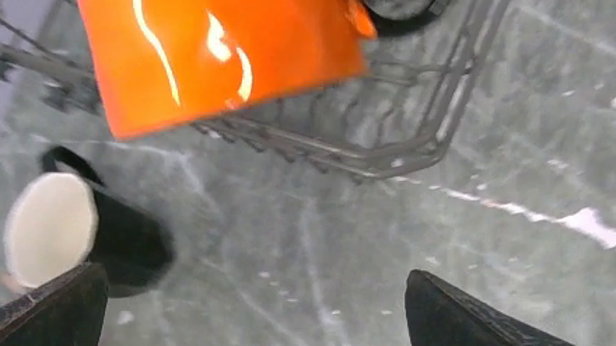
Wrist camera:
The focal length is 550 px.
Does the black cup lie farther from the camera than the orange mug, or closer to it?
(a) closer (b) farther
Answer: b
Would the gripper need to travel left to come in line with the orange mug, which stays still?
(a) Yes (b) No
Answer: a
Would the black cup have to shift to the right or to the left to be centred horizontally in the shot?
(a) left (b) right
Answer: b
Is the orange mug located up or down from the black cup, as seen in the picture?
(a) down (b) up
Answer: b
